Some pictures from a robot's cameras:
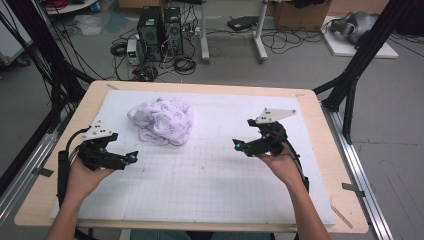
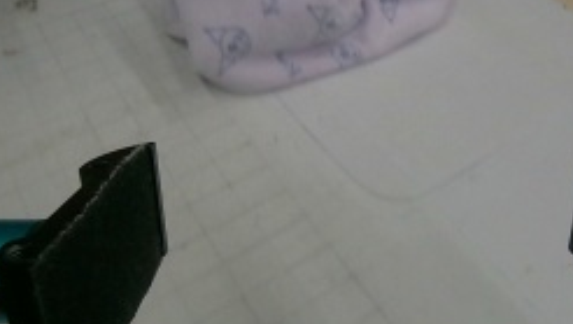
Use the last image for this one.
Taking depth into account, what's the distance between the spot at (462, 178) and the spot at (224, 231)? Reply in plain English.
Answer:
Around 12.7 cm.
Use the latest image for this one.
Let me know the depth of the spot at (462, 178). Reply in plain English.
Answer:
Around 26.6 cm.
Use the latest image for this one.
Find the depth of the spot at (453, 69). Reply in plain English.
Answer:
Roughly 31.9 cm from the viewpoint.
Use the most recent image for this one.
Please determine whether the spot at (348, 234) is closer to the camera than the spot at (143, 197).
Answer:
nope
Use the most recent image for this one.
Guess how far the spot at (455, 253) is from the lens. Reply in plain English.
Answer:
It's 23.9 cm away.
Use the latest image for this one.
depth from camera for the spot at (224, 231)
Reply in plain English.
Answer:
It's roughly 25.0 cm from the lens.
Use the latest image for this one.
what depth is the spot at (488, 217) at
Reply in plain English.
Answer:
About 25.0 cm.
